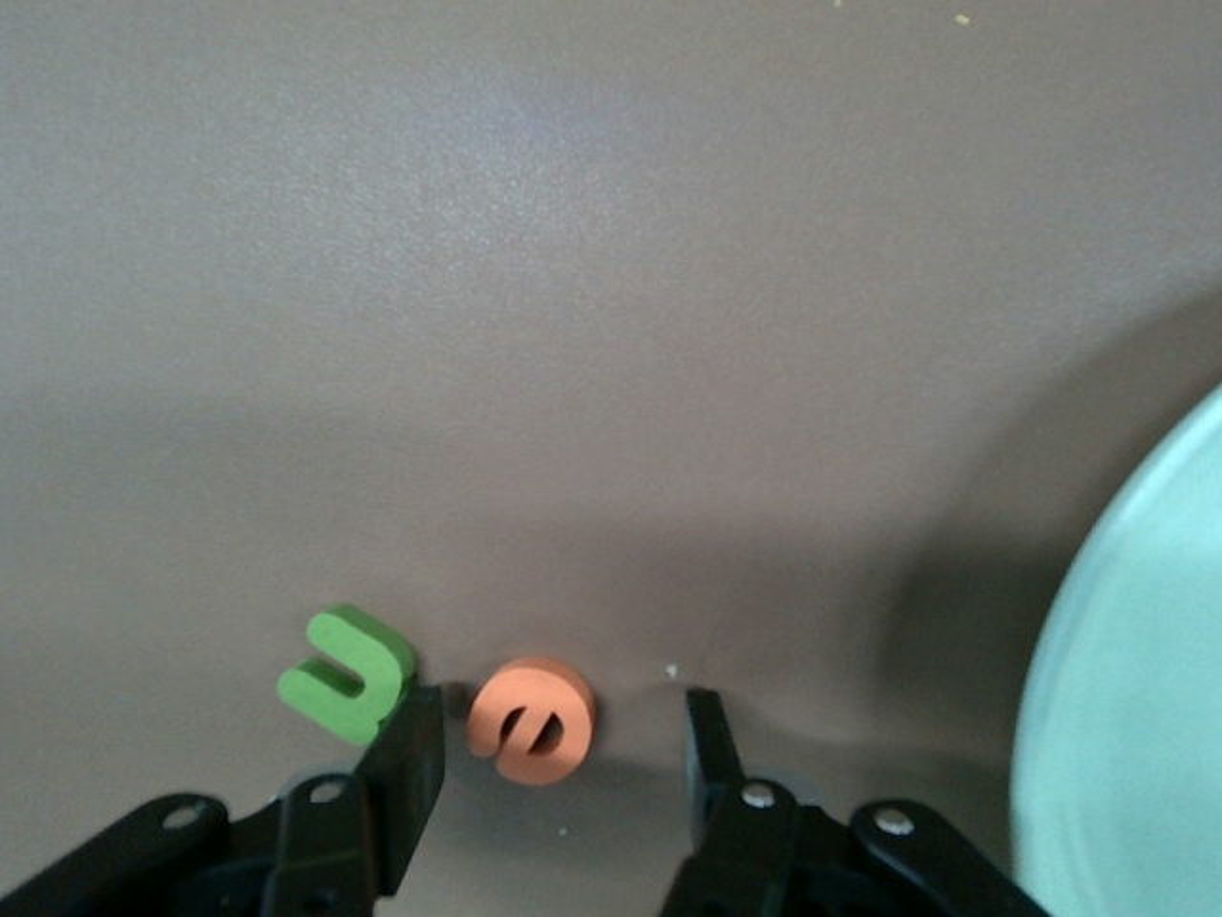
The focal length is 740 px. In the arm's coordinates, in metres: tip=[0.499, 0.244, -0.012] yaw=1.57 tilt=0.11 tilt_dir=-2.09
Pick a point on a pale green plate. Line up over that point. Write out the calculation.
Pale green plate: at (1117, 753)
Going straight down, the gripper lands at: (567, 730)
Gap right in the picture ≈ 0.110 m
Gap up in the picture ≈ 0.003 m
Picture right, in the arm's axes = (cos(yaw), sin(yaw)) = (cos(1.57), sin(1.57)) = (0.001, 1.000)
Picture up, in the arm's axes = (-sin(yaw), cos(yaw)) = (-1.000, 0.001)
Move = gap right × picture right + gap up × picture up = 0.110 × (0.001, 1.000) + 0.003 × (-1.000, 0.001) = (-0.003, 0.110) m
Goal = tip + move = (0.499, 0.244) + (-0.003, 0.110) = (0.496, 0.354) m
Distance to move = √((-0.003)² + 0.110²) = 0.110 m
Already lined up (within 0.02 m)? 0.110 ≥ 0.02, so no
